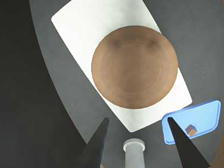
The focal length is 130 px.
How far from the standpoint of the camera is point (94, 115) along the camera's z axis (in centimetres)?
46.7

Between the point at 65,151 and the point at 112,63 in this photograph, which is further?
the point at 65,151

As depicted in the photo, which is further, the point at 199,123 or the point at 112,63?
the point at 199,123

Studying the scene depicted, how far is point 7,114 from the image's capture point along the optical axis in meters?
0.400

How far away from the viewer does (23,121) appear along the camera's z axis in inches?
18.69

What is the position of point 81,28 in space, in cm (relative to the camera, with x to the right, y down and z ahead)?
(-9.3, -16.1, 35.5)

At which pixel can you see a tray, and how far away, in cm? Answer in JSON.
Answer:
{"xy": [193, 117], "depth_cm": 41.8}

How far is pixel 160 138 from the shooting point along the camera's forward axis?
0.478 meters

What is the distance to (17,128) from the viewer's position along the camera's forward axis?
1.402 ft

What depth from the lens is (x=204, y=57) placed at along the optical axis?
33.3 centimetres

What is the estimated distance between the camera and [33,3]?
0.336 m

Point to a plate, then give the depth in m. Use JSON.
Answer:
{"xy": [134, 67], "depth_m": 0.375}

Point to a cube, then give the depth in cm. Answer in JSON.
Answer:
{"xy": [191, 130], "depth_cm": 40.8}

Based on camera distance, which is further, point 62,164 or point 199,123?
point 62,164

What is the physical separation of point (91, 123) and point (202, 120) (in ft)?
1.467

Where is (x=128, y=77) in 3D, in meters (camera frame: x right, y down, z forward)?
(0.051, -0.019, 0.390)

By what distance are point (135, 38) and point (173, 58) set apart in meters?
0.124

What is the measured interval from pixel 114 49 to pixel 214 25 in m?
0.329

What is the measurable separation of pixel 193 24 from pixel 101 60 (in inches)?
11.74

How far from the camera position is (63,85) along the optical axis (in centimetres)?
43.7
